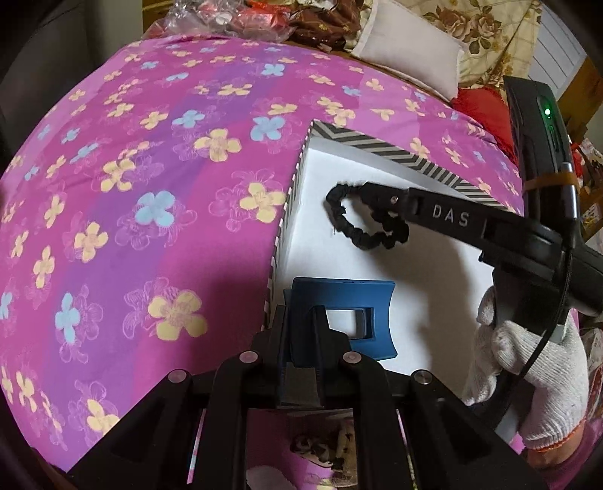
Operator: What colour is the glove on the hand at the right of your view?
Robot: Mostly white
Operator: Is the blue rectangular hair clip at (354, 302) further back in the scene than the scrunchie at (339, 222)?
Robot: No
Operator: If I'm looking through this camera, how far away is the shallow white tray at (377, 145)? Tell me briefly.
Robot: 0.205 meters, roughly.
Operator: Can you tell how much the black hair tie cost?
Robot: No, I can't tell its price from a photo.
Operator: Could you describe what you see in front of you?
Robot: I see a white tray with a striped rim on a pink and purple flowered cloth, holding a dark scrunchie and a blue rectangular item near my gripper. A gloved hand holds a black device at the right. Behind it are a pale cushion and some bundled items.
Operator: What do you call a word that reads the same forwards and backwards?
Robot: A word that reads the same in both directions is called a palindrome.
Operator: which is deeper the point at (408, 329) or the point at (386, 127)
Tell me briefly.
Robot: Looks like the point at (386, 127).
